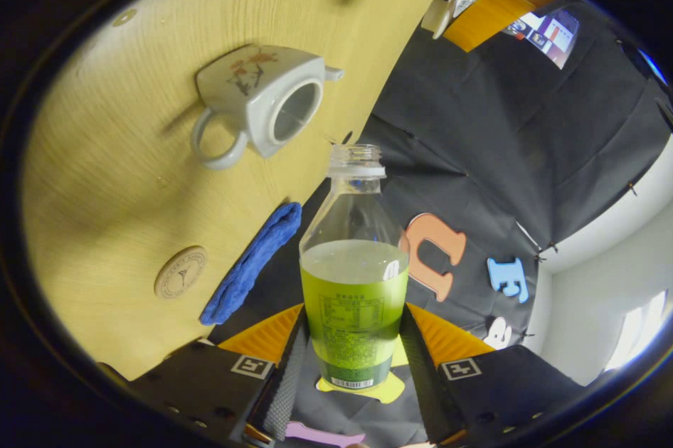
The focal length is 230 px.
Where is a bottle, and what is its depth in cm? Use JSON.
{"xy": [353, 248], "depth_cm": 10.8}
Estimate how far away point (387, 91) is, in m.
0.828
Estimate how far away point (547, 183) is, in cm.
85.9
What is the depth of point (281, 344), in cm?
8.6
